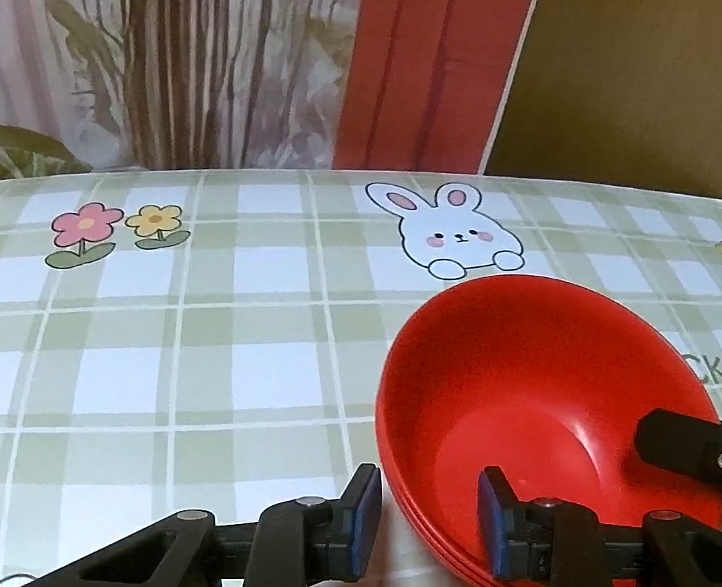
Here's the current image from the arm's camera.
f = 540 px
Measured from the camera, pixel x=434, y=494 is 7 inches away.
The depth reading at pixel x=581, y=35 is 15 inches.
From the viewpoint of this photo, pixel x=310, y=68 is 13 inches away.
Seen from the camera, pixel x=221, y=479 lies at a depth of 7 inches.
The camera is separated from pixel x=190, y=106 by 13 inches.
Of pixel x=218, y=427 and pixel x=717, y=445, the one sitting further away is pixel x=218, y=427.
